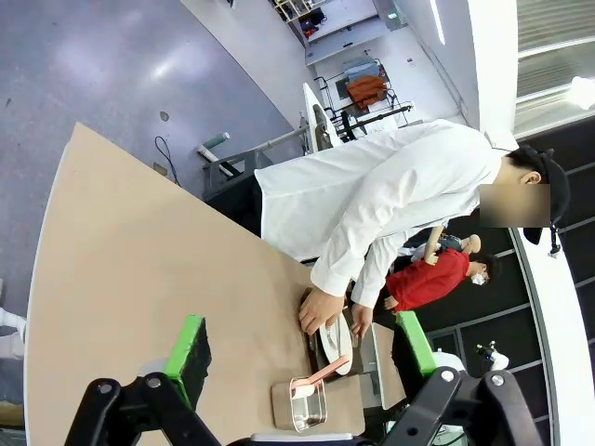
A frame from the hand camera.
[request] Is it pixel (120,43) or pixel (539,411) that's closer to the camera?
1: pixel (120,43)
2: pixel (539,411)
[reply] 1
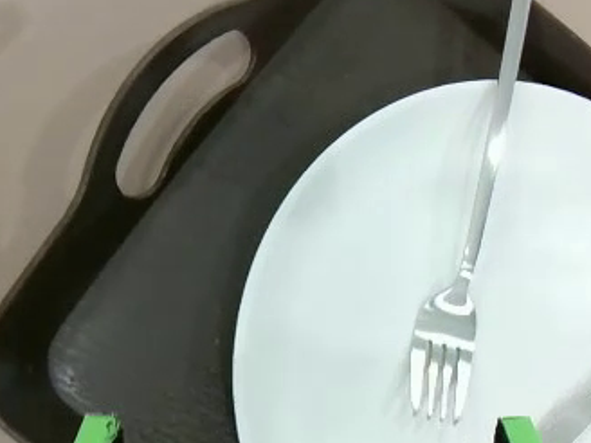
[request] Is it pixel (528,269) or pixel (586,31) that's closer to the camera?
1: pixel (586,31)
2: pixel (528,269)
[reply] 2
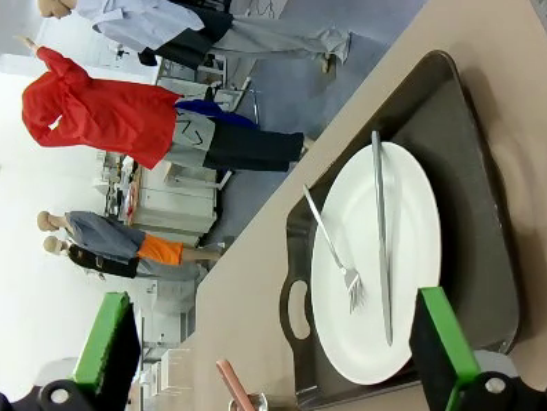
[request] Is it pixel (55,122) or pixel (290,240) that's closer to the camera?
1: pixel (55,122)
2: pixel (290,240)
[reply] 2
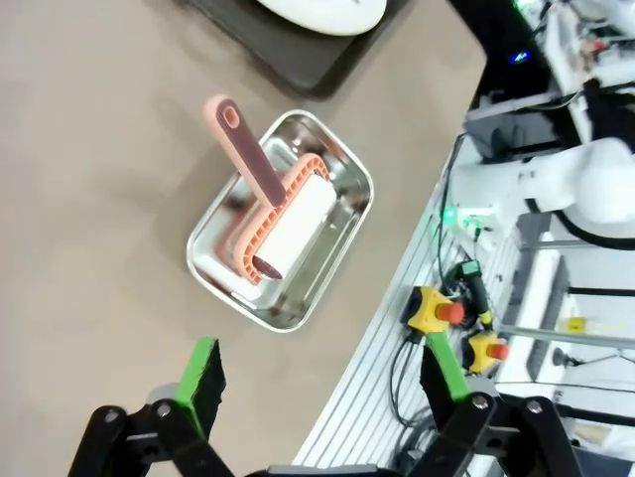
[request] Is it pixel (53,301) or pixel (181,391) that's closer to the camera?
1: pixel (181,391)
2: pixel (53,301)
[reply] 1
